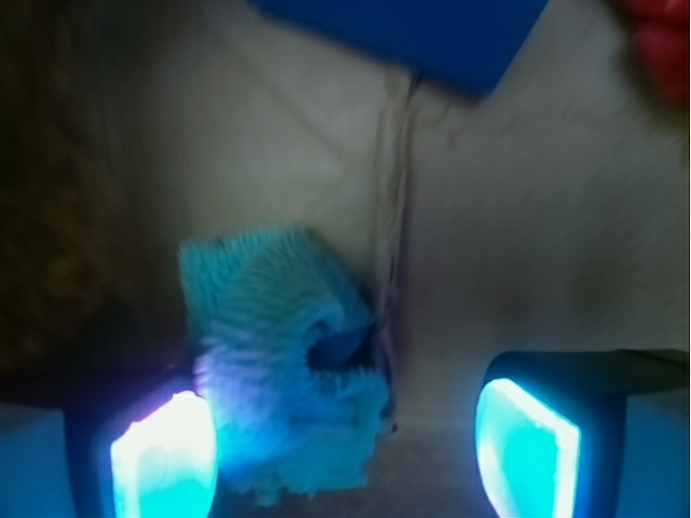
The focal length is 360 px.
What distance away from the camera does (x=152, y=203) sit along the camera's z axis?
0.107m

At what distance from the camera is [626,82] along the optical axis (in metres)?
0.082

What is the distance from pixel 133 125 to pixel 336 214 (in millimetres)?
65

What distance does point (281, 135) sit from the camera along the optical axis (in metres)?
0.096

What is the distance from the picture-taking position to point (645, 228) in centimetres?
8.9

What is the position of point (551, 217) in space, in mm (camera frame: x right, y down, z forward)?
(59, -12, 92)

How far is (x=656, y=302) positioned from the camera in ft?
0.300

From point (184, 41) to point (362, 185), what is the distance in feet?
0.206

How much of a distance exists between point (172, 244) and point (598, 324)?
127 millimetres

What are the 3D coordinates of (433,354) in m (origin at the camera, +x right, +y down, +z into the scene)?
(0.031, 0.027, 0.104)

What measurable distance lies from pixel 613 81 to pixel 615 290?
5.5 cm

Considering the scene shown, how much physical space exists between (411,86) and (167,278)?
0.090 m

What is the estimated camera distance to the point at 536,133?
0.088 meters

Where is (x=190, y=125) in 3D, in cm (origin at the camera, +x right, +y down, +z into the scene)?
(-3.9, -3.9, 9.9)

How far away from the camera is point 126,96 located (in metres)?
0.100

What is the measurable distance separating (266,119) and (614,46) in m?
0.092

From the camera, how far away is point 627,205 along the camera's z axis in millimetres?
88

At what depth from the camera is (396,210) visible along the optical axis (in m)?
0.096
